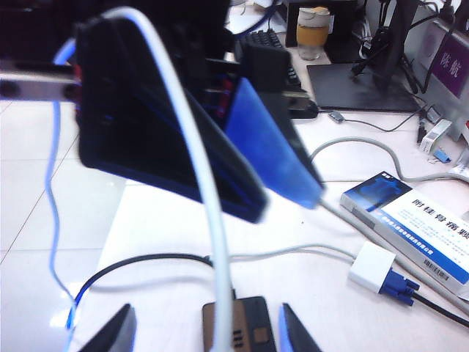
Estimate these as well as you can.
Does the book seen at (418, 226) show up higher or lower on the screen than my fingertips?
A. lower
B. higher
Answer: B
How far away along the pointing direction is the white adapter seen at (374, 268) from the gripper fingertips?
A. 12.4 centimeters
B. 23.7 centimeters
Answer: B
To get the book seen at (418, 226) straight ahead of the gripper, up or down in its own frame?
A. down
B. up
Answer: A
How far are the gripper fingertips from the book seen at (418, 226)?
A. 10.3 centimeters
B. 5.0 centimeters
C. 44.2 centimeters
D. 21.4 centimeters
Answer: C
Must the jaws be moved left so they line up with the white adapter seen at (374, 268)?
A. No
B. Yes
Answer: A
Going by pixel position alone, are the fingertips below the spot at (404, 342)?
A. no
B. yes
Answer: A
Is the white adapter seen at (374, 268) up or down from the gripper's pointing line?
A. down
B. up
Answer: A
